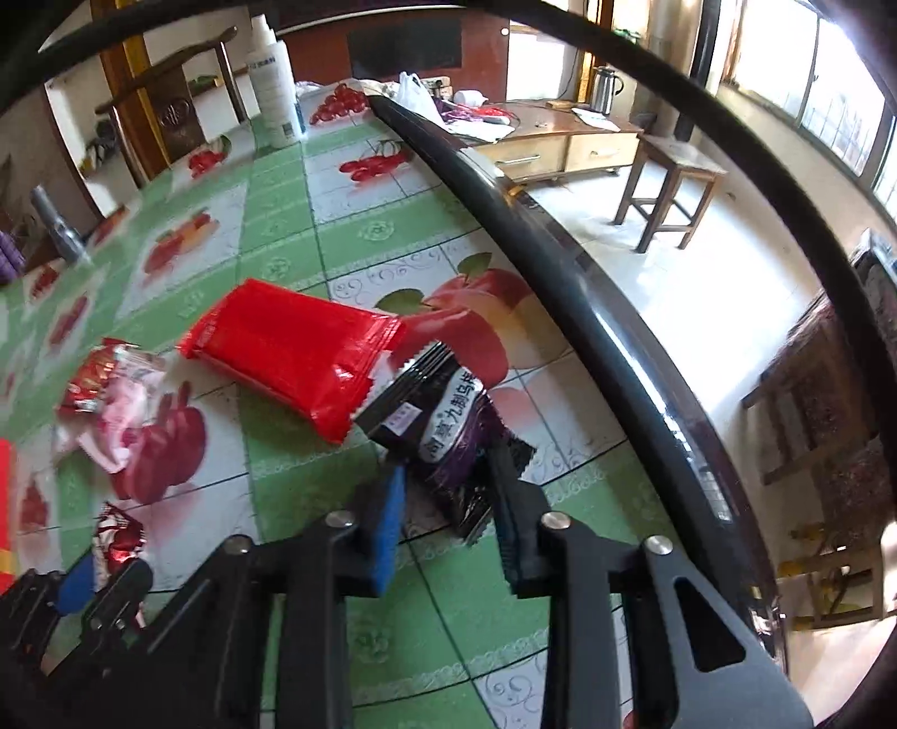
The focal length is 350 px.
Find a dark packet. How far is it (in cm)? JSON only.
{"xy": [434, 416], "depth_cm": 10.8}
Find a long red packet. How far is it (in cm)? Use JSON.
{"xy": [313, 353], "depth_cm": 14.1}
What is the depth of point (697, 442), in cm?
12.4
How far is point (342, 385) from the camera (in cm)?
13.6
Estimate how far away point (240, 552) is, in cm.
6.2
